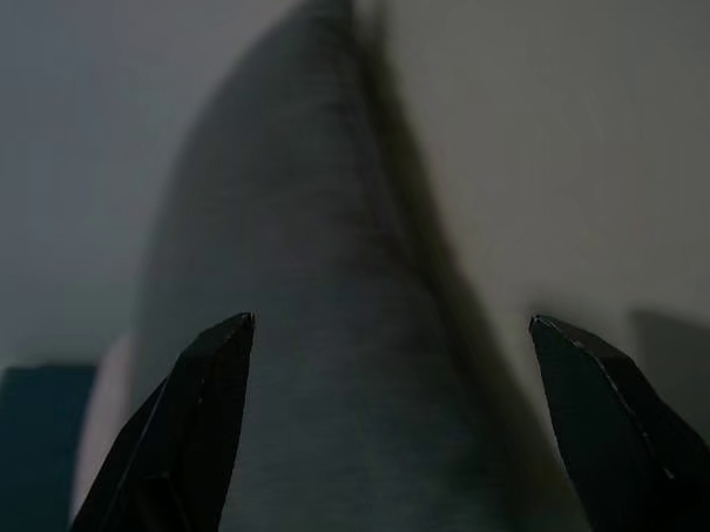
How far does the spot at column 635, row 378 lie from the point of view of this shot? 8.1 centimetres
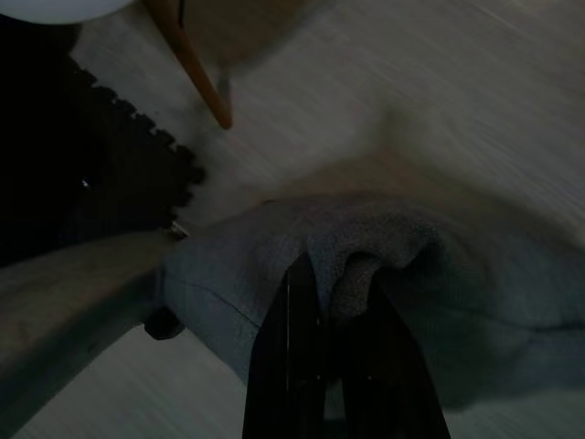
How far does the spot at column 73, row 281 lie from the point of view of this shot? 23.2 centimetres
